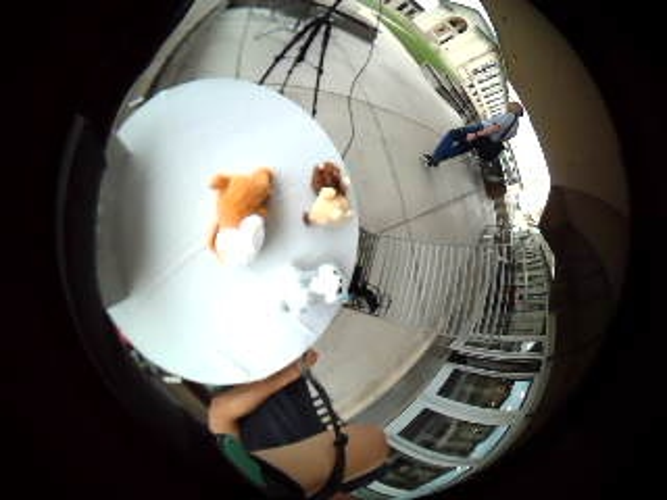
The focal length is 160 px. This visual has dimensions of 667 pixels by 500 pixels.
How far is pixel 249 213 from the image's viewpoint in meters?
0.25

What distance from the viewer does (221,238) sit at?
0.22 metres

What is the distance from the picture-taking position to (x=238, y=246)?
0.701 ft

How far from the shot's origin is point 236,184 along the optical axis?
228 millimetres

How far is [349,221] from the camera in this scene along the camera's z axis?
40.3cm

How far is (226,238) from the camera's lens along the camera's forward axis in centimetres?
22.0
